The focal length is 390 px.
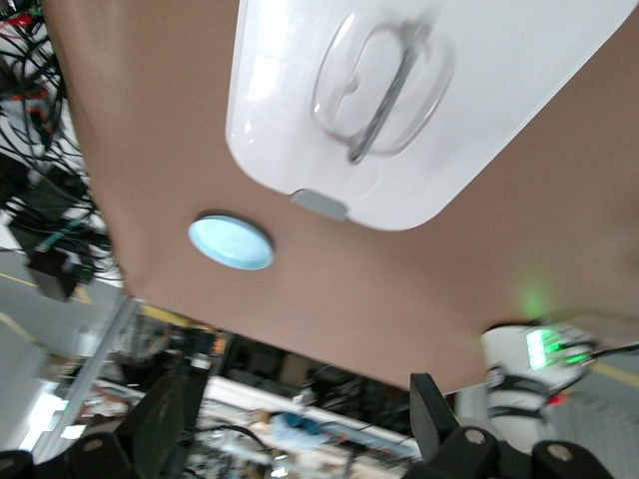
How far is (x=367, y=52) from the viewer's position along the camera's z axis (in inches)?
11.34

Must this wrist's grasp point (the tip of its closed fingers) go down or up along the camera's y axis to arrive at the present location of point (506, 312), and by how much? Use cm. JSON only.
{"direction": "down", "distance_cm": 9.5}

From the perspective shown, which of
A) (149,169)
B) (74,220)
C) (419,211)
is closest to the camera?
(419,211)

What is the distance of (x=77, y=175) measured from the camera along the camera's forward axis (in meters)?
0.81

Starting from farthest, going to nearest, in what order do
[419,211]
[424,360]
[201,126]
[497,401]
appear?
1. [424,360]
2. [497,401]
3. [201,126]
4. [419,211]

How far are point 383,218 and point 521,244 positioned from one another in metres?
0.33

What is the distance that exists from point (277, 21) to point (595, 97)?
0.36 metres

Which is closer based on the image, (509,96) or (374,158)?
(509,96)

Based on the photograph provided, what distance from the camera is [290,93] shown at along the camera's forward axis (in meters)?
0.33

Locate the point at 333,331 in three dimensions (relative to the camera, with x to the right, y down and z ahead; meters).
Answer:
(0.037, 0.271, 1.155)

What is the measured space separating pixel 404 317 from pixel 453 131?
0.71 meters

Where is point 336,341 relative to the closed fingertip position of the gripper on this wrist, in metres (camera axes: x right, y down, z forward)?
(0.059, 0.256, 1.048)

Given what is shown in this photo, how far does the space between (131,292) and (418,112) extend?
4.121 feet

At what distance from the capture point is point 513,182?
535 mm

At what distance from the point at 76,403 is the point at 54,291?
363 millimetres

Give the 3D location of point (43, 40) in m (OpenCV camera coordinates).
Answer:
(-0.398, -0.287, 0.548)

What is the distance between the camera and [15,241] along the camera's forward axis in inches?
41.68

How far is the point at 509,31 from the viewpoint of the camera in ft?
0.83

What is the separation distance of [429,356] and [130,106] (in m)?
0.99

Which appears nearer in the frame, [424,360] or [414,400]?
[414,400]

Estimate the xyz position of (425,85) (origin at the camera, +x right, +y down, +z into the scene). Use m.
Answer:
(0.081, -0.121, 0.298)

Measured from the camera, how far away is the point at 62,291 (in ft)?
3.66

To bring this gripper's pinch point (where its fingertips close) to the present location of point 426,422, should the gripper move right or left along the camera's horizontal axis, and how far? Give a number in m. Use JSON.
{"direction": "right", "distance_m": 0.045}

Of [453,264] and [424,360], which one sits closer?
[453,264]

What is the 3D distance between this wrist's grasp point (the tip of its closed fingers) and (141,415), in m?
0.06

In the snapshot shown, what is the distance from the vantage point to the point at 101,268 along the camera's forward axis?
117.5cm

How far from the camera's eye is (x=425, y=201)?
1.311 ft
